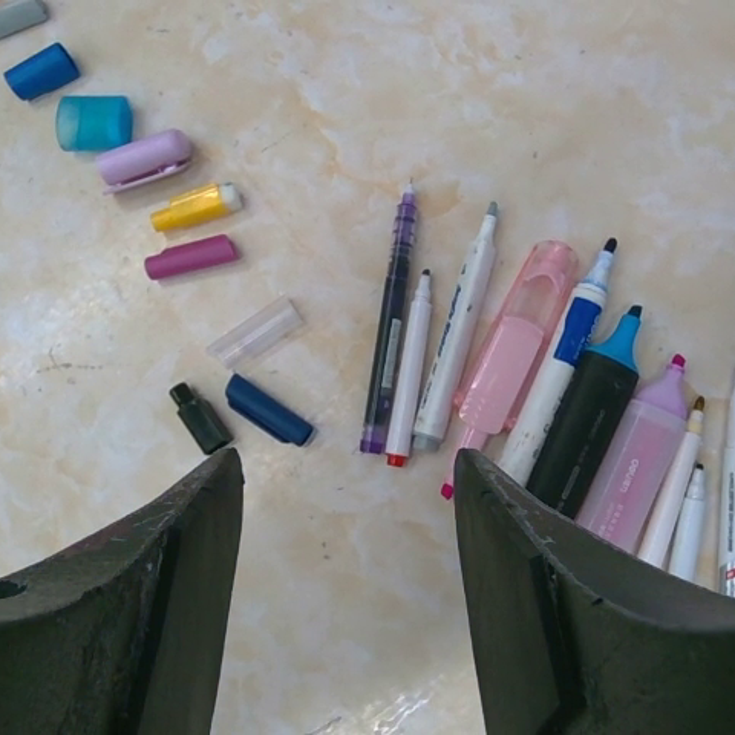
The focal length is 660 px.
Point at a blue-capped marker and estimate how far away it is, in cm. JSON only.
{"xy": [584, 310], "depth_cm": 27.2}
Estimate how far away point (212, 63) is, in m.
0.321
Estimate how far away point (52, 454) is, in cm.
30.3
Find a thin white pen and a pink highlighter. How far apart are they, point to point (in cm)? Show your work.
Thin white pen: pixel (481, 259), depth ≈ 28.4 cm
Pink highlighter: pixel (489, 394), depth ≈ 27.3 cm
Gap in the image plane ≈ 5.7 cm
Depth gap = 28.4 − 27.3 = 1.1 cm
Total distance = √(gap in the image plane² + depth gap²) = √(5.7² + 1.1²) = 5.8 cm
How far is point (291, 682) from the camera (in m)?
0.278
